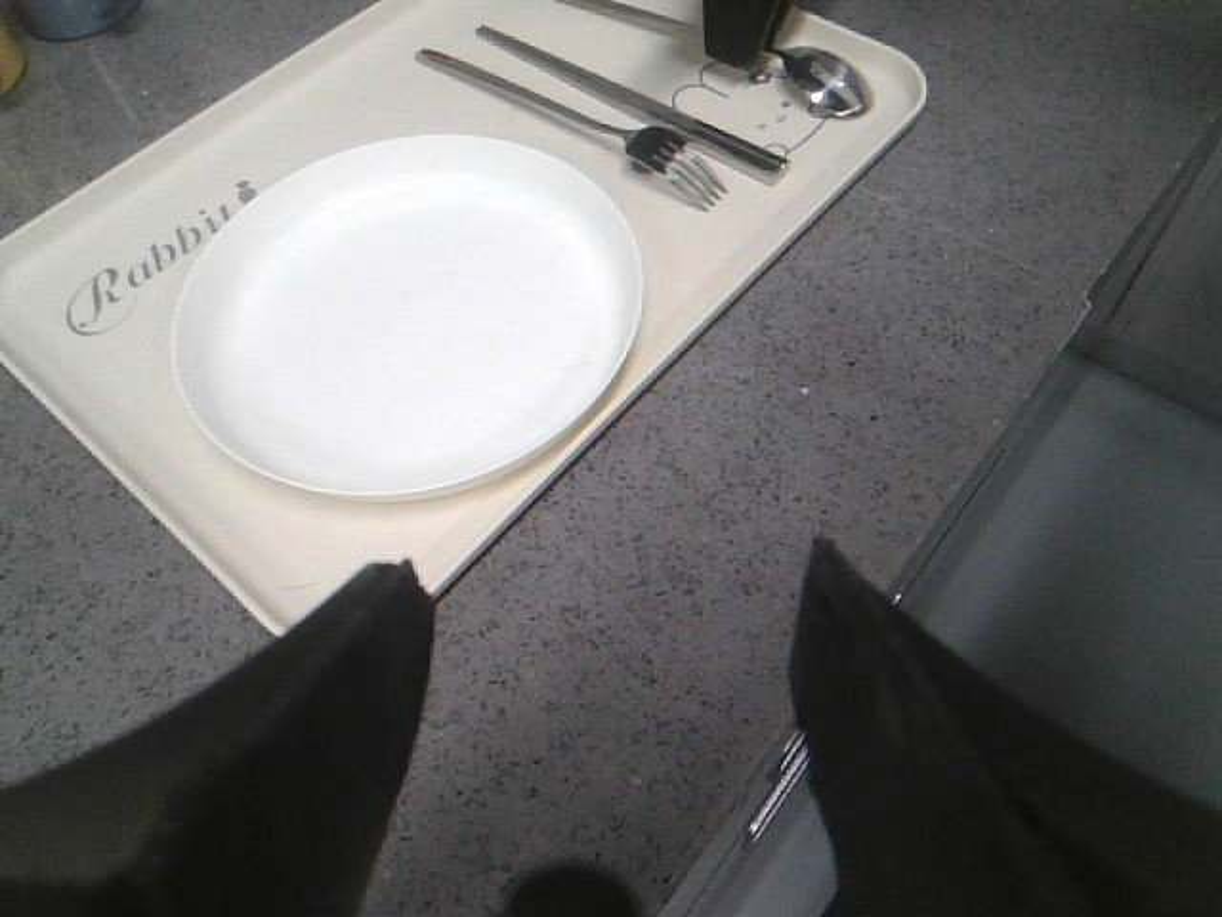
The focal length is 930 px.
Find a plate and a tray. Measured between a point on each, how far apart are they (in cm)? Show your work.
Plate: at (405, 319), depth ≈ 38.4 cm
Tray: at (96, 272), depth ≈ 41.2 cm
Difference across the image ≈ 14.3 cm
Depth difference = 41.2 - 38.4 = 2.8 cm
Straight-line distance = √(difference across the image² + depth difference²) = √(14.3² + 2.8²) = 14.6 cm
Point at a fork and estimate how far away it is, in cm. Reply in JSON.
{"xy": [655, 148], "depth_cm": 41.8}
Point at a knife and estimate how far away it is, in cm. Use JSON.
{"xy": [766, 167], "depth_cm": 42.0}
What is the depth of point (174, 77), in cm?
49.4
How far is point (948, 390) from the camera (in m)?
0.35
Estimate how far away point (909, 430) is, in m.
0.34
